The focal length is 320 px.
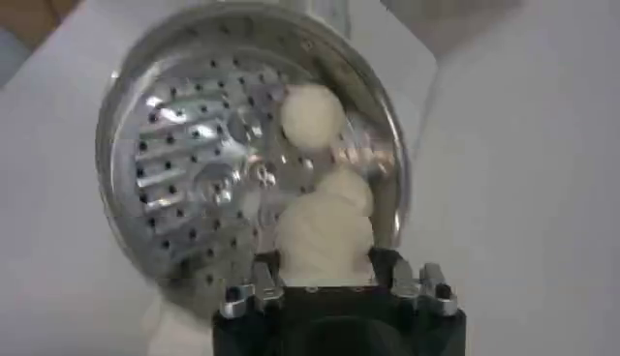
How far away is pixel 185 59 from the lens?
1.045ft

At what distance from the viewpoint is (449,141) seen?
0.622 m

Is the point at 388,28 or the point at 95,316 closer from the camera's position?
the point at 95,316

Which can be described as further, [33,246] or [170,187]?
[33,246]

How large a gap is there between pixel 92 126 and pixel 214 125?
0.198m

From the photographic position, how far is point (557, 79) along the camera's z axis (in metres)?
0.512

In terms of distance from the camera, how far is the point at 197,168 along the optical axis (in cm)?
31.5

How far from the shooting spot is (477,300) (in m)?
0.418

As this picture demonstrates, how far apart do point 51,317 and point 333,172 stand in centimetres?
35.7

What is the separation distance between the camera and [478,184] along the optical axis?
518mm

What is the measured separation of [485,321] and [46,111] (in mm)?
598

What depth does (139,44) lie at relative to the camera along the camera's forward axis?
0.241 meters

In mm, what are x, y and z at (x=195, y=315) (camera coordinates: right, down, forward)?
(-89, 99, 239)

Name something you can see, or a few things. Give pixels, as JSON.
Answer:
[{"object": "held baozi", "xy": [325, 232]}]

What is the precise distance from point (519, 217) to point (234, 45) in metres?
0.425

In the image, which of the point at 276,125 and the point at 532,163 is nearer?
the point at 276,125

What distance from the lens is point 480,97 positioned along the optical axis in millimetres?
627

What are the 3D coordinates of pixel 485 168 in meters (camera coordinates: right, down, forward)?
(0.281, -0.025, 0.522)
